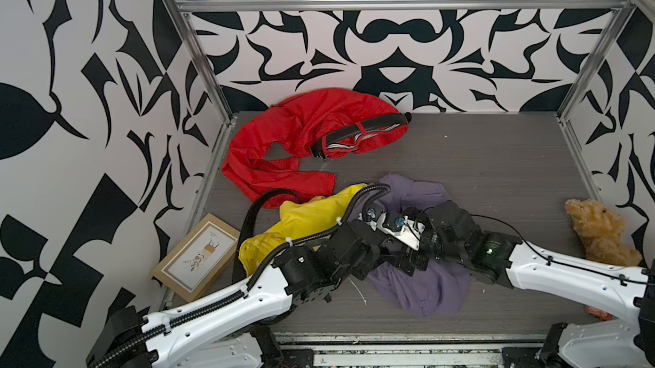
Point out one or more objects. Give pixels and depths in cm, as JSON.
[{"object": "purple trousers", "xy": [440, 286], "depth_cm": 79.1}, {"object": "brown teddy bear", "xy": [600, 229], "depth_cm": 87.7}, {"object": "black belt in red trousers", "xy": [319, 149], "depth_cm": 103.1}, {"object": "framed picture", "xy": [195, 260], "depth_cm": 89.5}]
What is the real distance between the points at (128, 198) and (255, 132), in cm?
34.3
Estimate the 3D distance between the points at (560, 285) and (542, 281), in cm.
2.5
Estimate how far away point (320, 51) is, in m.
1.08
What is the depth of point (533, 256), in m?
0.55
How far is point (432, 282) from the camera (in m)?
0.79
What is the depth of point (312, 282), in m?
0.53
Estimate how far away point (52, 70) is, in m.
0.60
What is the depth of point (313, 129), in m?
1.06
